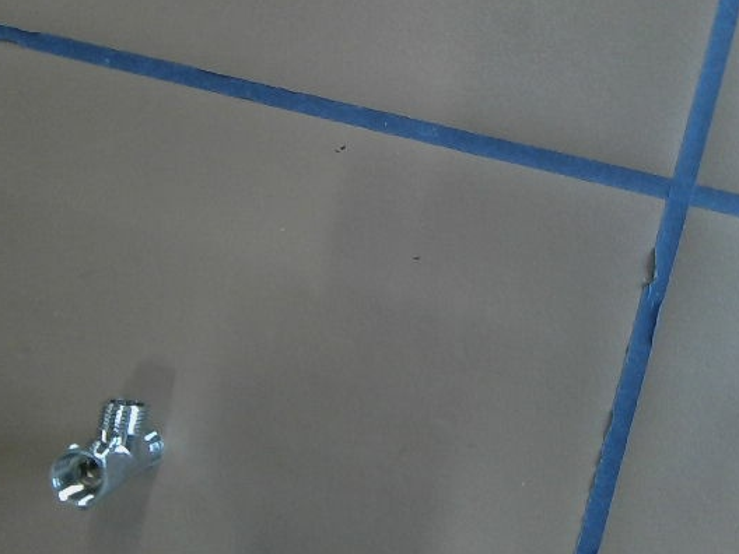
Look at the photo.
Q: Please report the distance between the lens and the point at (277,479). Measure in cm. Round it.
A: 31 cm
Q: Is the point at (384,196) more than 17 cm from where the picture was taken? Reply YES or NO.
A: YES
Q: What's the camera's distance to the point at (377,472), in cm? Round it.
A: 31 cm
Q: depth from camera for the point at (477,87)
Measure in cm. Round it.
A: 31 cm
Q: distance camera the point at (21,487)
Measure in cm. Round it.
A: 33 cm
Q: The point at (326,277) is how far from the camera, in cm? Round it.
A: 31 cm
